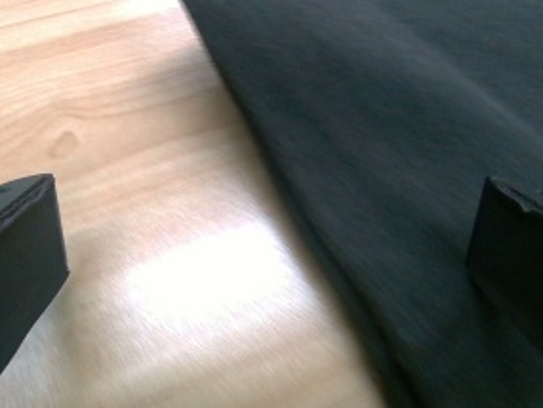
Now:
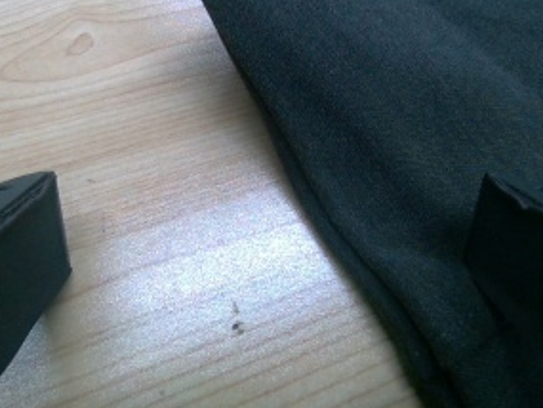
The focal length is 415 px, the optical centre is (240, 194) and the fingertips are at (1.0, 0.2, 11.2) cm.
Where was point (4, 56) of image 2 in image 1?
out of view
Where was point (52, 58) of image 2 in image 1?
[34, 162]
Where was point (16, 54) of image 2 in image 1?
out of view
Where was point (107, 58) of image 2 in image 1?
[93, 159]
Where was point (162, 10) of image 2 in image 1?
[148, 102]
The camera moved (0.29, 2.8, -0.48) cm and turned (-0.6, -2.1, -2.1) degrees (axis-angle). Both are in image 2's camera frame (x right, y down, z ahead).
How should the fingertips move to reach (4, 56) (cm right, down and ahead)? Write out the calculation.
Same point in image 1: out of view, so can't triangulate
Depth by eye: about 12.2 cm
Right of the camera = (x - centre x) * depth / focal length = (4 - 240) * 12.2 / 415 = -6.9 cm
Down from the camera = (y - centre y) * depth / focal length = (56 - 194) * 12.2 / 415 = -4.1 cm
From the fingertips = (right, down, depth) - fingertips = (-6.9, -4.1, 12.2) - (1.0, 0.2, 11.2) = (-7.9, -4.3, 1.0) cm
Would the fingertips close on that exact spot? no
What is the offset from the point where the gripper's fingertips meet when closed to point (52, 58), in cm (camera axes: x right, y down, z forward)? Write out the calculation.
Same point in image 1: (34, 162)
Lens distortion: small
Without the rotation = (34, 162) rotated by (0.6, 2.1, 2.1) degrees = (54, 151)
Parallax in y = 151 - 58 = 93 px
Pixels from centre = 151 - 194 = -43 px
Depth = (focal length * move down - pixels from centre * move ahead) / parallax = (415 * 2.8 - (-43) * (-0.48)) / 93 = (1162 - 20.64) / 93 = 1141.36 / 93 = 12.3 cm
Right of the camera = (x - centre x) * depth / focal length = (52 - 240) * 12.3 / 415 = -5.6 cm
Down from the camera = (y - centre y) * depth / focal length = (58 - 194) * 12.3 / 415 = -4.0 cm
From the fingertips = (right, down, depth) - fingertips = (-5.6, -4.0, 12.3) - (1.0, 0.2, 11.2) = (-6.6, -4.2, 1.1) cm
Would the fingertips close on that exact spot? no
